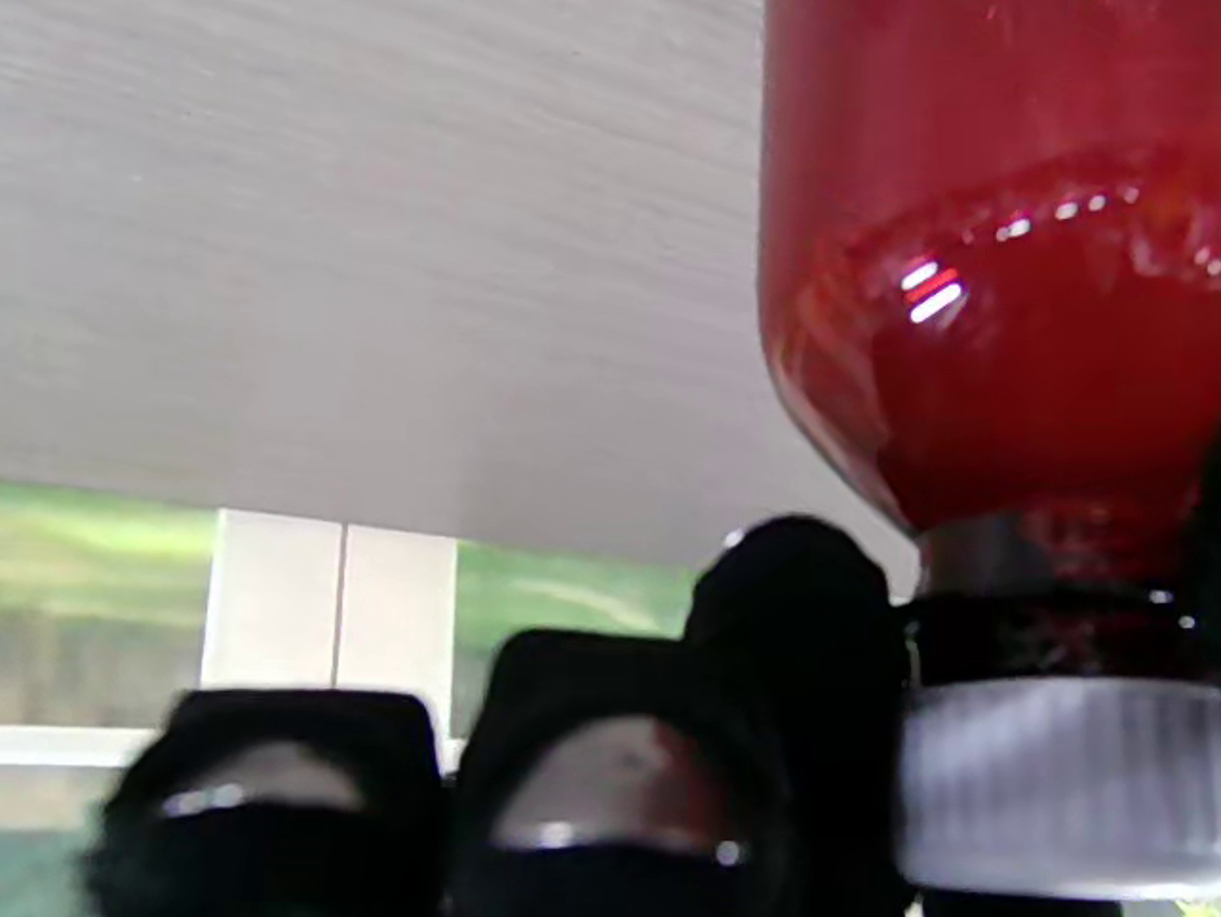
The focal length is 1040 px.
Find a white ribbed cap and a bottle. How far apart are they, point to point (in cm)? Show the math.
White ribbed cap: at (1073, 777), depth ≈ 8.0 cm
Bottle: at (1073, 181), depth ≈ 8.1 cm
Offset across the image ≈ 4.6 cm
Depth offset = 8.1 − 8.0 = 0.1 cm
Straight-line distance = √(offset across the image² + depth offset²) = √(4.6² + 0.1²) = 4.6 cm
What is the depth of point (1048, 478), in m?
0.087
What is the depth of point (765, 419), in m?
0.312
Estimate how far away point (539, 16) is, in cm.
17.1
